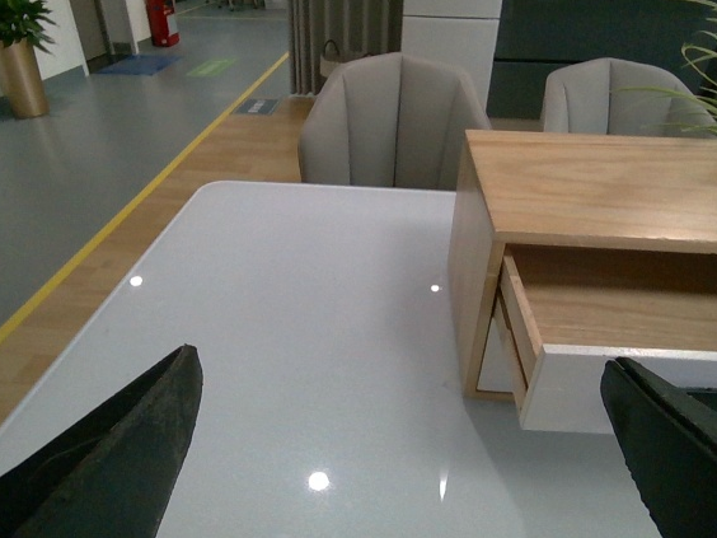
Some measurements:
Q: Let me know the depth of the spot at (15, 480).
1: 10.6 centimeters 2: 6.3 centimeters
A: 2
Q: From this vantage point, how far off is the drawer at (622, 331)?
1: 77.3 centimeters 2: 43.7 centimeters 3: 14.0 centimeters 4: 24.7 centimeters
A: 2
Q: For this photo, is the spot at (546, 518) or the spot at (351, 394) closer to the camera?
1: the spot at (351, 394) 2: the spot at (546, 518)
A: 2
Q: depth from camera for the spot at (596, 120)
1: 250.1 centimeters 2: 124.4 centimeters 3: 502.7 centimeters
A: 2
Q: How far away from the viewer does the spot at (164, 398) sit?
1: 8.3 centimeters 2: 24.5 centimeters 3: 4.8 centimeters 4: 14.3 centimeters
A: 1
